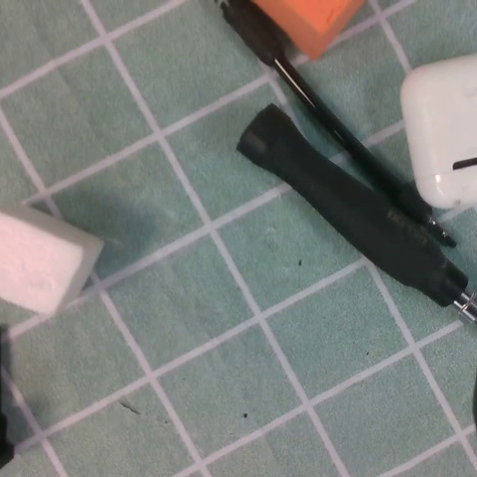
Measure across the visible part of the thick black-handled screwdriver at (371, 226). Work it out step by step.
Real size ≈ 2.1 cm
Endpoints: (355, 246), (392, 202)
Size in the image = √((392 − 355)² + (246 − 202)²) = 57 px
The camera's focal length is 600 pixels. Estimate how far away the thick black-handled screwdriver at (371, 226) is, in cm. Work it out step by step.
Depth = focal length × real size ÷ size in the image = 600 × 2.1 ÷ 57 = 22.1 cm
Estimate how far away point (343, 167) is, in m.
0.234
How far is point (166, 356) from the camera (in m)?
0.235
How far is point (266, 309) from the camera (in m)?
0.236
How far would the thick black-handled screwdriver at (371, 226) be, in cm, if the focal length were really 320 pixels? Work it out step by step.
Depth = focal length × real size ÷ size in the image = 320 × 2.1 ÷ 57 = 11.8 cm
